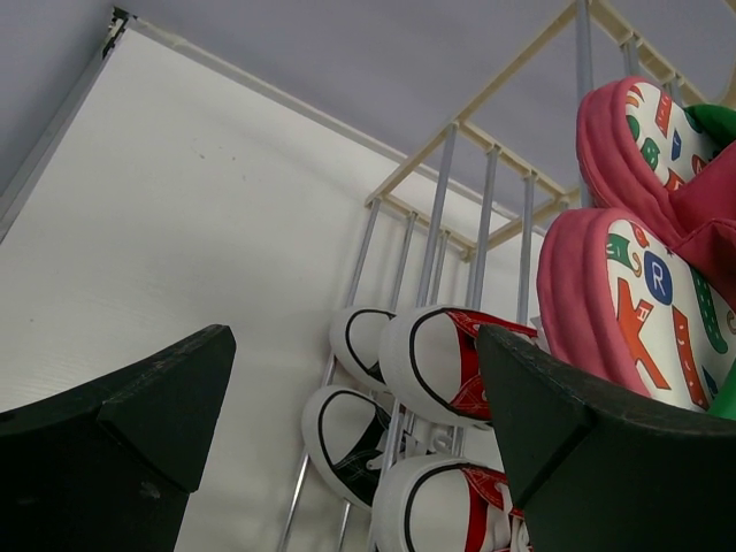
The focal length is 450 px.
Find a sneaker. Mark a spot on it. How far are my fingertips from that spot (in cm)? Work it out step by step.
Where the fingertips would meet: pixel (353, 331), depth ~ 14.9 cm
Sneaker: pixel (428, 355), depth ~ 30.4 cm
Forward = object depth - fingertip depth = 30.4 - 14.9 = 15.5 cm
Right of the fingertips ~ 4.4 cm
Down from the fingertips ~ 3.3 cm
Distance = sqrt(forward**2 + right**2 + down**2) = sqrt(15.5**2 + 4.4**2 + 3.3**2) = 16.4 cm
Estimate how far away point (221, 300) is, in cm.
48.4
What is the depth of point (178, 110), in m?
0.543
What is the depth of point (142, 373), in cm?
9.9
